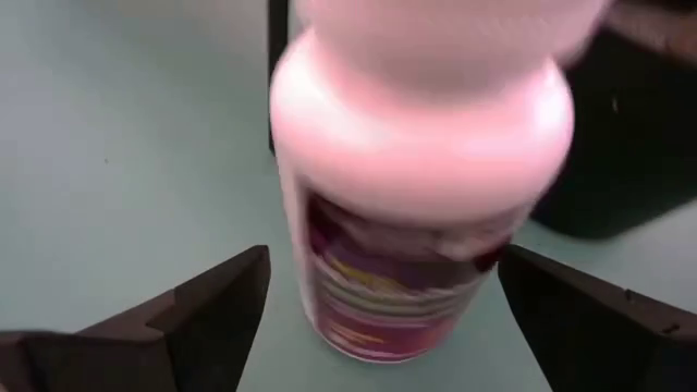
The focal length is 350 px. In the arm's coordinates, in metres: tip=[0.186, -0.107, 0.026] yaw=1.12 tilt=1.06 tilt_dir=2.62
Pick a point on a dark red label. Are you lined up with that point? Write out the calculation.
Dark red label: at (381, 259)
Spot straight below the gripper: (361, 315)
Offset right in the image ≈ -0.008 m, after correcting for the viewing angle (in raw pixels, the point is right of the landing spot)
Offset up in the image ≈ -0.018 m, after correcting for the viewing angle (in raw pixels, the point is above the landing spot)
Image right, in the arm's axes = (cos(yaw), sin(yaw)) = (cos(1.12), sin(1.12)) = (0.436, 0.900)
Image up, in the arm's axes = (-sin(yaw), cos(yaw)) = (-0.900, 0.436)
Move = offset right × image right + offset up × image up = -0.008 × (0.436, 0.900) + (-0.018) × (-0.900, 0.436) = (0.013, -0.015) m
Goal = tip + move = (0.186, -0.107) + (0.013, -0.015) = (0.199, -0.122) m
Distance to move = √(0.013² + (-0.015)²) = 0.01985 m
Lined up (within 0.02 m)? 0.01985 < 0.02, so yes
